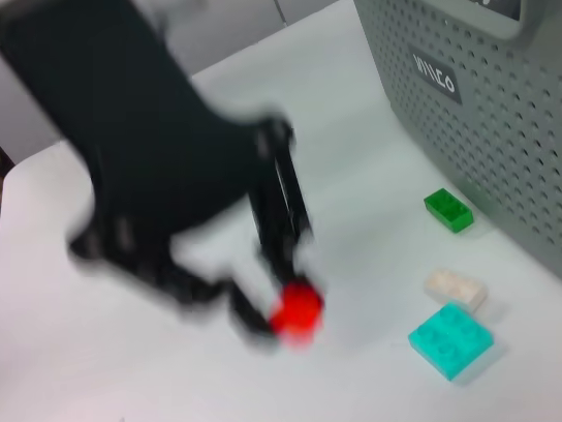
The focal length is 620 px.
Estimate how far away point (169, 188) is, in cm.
22.4
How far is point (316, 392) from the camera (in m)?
0.337
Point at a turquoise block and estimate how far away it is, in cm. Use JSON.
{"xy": [450, 337], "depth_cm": 32.3}
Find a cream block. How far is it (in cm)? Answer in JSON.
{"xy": [456, 289], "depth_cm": 34.9}
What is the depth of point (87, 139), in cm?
20.8
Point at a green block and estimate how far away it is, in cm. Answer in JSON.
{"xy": [448, 210], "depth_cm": 38.7}
